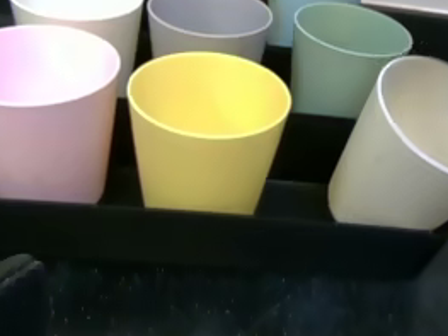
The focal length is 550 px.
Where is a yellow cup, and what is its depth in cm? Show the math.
Pixel: (212, 103)
Edges: (201, 211), (212, 54)
Size in pixels = √((212 − 201)² + (211 − 54)²) = 157 px
Actual size ≈ 7.8 cm
Distance from the camera = focal length × actual size / size in pixels = 550 × 7.8 / 157 = 27.3 cm
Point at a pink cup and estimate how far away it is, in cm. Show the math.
Pixel: (29, 72)
Edges: (23, 199), (33, 25)
Size in pixels = √((33 − 23)² + (199 − 25)²) = 174 px
Actual size ≈ 8.7 cm
Distance from the camera = focal length × actual size / size in pixels = 550 × 8.7 / 174 = 27.5 cm
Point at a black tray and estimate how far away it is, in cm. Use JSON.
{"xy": [290, 239], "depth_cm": 27.4}
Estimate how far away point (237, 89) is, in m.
0.283
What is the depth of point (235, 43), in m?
0.315
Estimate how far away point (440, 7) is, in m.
0.499
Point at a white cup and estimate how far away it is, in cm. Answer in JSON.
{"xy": [413, 178], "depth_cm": 24.4}
